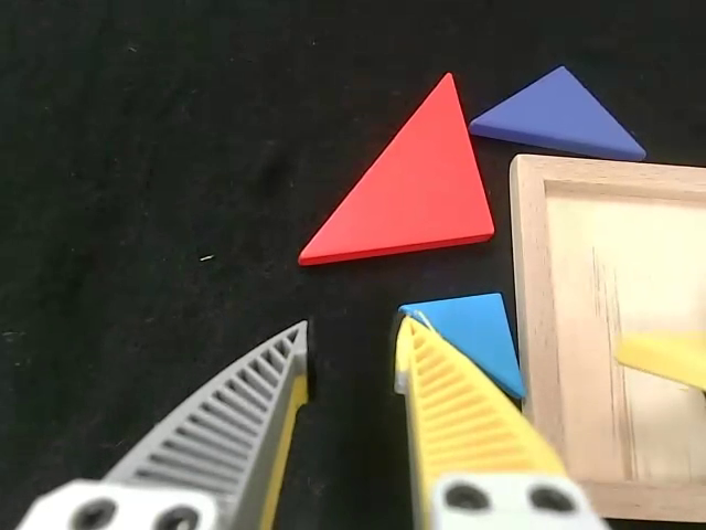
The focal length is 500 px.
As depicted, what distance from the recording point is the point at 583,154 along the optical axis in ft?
0.619

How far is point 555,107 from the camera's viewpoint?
0.623 ft

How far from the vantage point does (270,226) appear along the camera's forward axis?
17.4cm

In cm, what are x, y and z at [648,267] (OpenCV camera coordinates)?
(10.6, 0.3, 17.5)

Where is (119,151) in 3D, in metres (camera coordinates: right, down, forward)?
(-0.079, -0.038, 0.180)

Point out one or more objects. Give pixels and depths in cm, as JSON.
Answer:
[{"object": "small light blue triangle", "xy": [474, 331], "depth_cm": 15.8}]

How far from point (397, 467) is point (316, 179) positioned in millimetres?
100

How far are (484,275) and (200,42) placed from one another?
0.461ft

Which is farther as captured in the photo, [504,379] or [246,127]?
[246,127]

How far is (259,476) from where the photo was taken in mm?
91

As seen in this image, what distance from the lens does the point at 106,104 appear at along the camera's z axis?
18.6 centimetres

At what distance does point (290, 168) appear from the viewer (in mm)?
182

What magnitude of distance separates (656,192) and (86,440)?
20.6 centimetres

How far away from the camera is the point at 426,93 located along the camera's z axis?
19.7 centimetres

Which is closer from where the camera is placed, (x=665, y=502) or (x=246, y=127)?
(x=665, y=502)

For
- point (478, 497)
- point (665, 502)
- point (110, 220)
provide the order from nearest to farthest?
1. point (478, 497)
2. point (665, 502)
3. point (110, 220)

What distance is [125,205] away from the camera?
0.174m

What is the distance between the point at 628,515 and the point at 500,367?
5.4 cm
